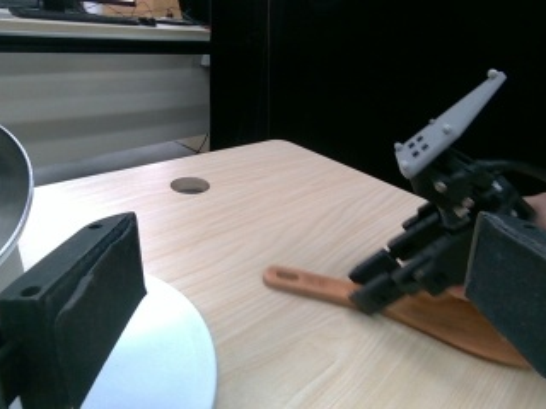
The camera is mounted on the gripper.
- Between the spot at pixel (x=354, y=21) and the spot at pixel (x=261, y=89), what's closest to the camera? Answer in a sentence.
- The nearer to the camera, of the spot at pixel (x=354, y=21) and the spot at pixel (x=261, y=89), is the spot at pixel (x=354, y=21).
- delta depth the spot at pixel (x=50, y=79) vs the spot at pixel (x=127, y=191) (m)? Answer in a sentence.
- The difference in camera distance, the spot at pixel (x=50, y=79) minus the spot at pixel (x=127, y=191), is 0.81m.
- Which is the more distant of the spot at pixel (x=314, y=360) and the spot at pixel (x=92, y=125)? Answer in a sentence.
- Between the spot at pixel (x=314, y=360) and the spot at pixel (x=92, y=125), the more distant from the lens is the spot at pixel (x=92, y=125).
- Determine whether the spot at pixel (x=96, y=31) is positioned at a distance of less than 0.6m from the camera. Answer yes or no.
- No
